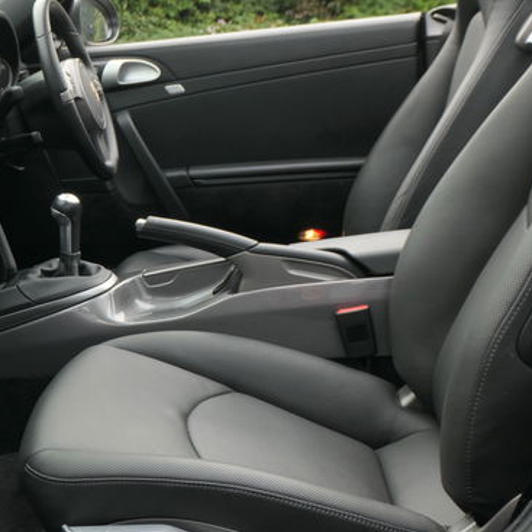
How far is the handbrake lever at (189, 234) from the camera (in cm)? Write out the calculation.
Edge pixels: (135, 221), (253, 248)
Actual span ≈ 19.3 cm
Span in pixels = sqrt((253 - 135)^2 + (248 - 221)^2) = 121 px
Focal length ≈ 930 px
Depth = focal length * actual span / span in pixels = 930 * 19.3 / 121 = 148.3 cm
